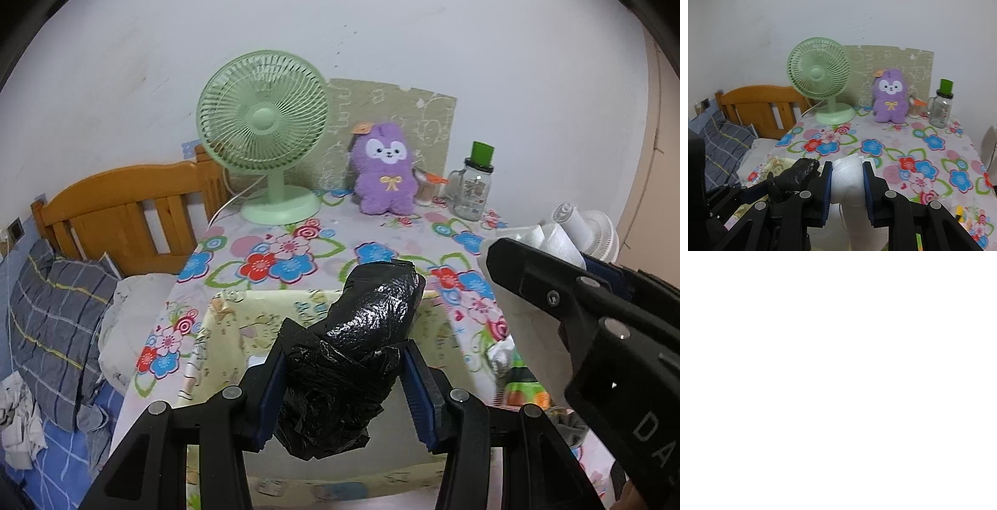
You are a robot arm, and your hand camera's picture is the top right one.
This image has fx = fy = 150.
<question>Could you estimate how much farther the white roll at column 848, row 180 is from the camera than the spot at column 913, row 207?</question>
<answer>roughly 3.6 centimeters</answer>
<question>What is the distance between the camera and the spot at column 920, row 192?</question>
<answer>roughly 28.2 centimeters</answer>
<question>Can you estimate how far the spot at column 920, row 192 is from the white roll at column 848, row 180?</question>
<answer>roughly 27.6 centimeters</answer>
<question>The spot at column 915, row 37 — depth?</question>
<answer>roughly 47.0 centimeters</answer>
<question>Distance, the spot at column 939, row 194 to the spot at column 915, row 37?</question>
<answer>roughly 56.5 centimeters</answer>
<question>Give me the depth of the spot at column 738, row 158.</question>
<answer>roughly 69.7 centimeters</answer>
